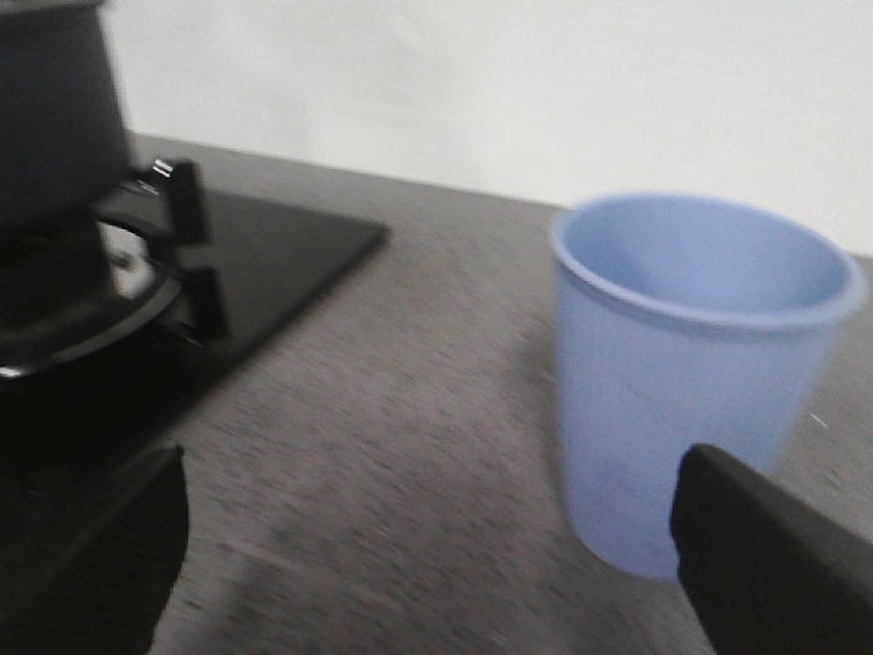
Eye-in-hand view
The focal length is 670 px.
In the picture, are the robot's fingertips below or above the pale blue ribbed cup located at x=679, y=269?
below
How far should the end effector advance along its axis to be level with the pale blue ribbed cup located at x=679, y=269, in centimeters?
10.9
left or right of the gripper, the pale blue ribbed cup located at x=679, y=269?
right
